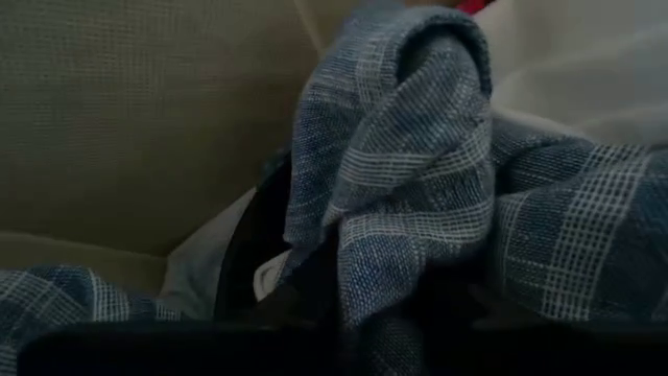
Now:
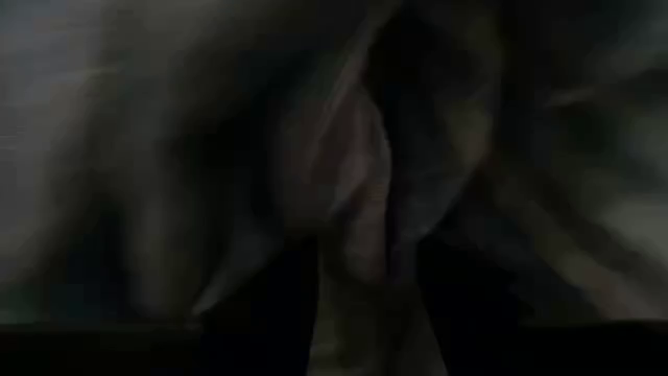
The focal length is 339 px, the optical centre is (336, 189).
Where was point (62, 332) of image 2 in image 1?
on the gripper
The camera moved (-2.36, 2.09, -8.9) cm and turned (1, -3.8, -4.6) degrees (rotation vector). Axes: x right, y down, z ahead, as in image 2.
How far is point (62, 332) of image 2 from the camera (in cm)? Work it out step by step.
In image 1: it moves with the camera, so can't triangulate
Depth by eye: about 3.5 cm
